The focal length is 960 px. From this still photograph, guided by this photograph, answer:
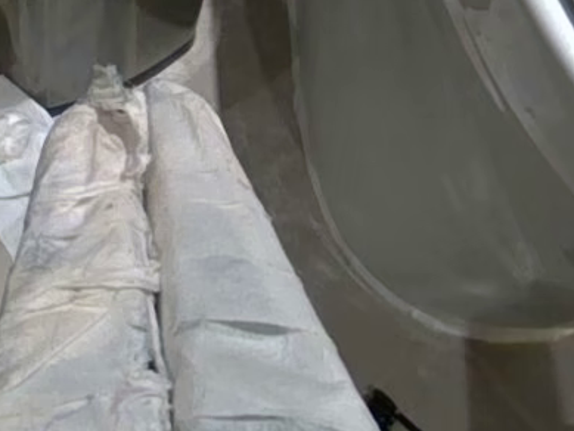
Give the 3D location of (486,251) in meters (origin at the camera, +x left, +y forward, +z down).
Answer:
(-0.113, 0.621, 0.021)

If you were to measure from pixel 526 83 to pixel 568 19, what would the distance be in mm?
37

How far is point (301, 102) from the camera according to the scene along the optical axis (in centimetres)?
81.6

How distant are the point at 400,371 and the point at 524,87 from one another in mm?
397

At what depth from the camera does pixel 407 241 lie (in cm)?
69.7

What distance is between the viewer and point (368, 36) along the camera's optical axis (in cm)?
66.3

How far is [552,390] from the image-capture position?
0.782 metres

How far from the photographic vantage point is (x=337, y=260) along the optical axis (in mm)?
787

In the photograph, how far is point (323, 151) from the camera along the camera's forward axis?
77.1 cm

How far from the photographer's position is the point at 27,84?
0.731 metres

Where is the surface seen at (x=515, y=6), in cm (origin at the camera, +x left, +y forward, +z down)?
(-8.2, 38.7, -7.9)

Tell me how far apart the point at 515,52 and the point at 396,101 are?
0.756 feet

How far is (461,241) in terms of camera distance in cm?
64.1

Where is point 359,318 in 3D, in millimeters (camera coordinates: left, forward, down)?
(-49, 772, 78)

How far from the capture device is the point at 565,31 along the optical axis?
370 millimetres
